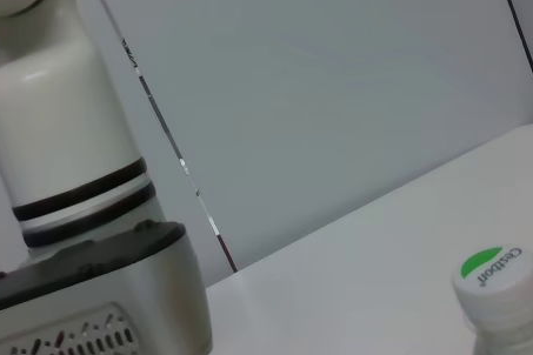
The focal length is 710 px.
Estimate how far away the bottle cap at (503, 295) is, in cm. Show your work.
Physical size ~ 3.0 cm
Opposite edges: (486, 249), (516, 327)
Size in the image = sqrt((516 - 486)**2 + (327 - 249)**2) = 84 px
Depth = focal length * physical size / size in the image = 710 * 3.0 / 84 = 25.4 cm
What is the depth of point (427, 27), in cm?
79.0
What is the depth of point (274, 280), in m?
0.72
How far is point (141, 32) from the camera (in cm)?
73.3
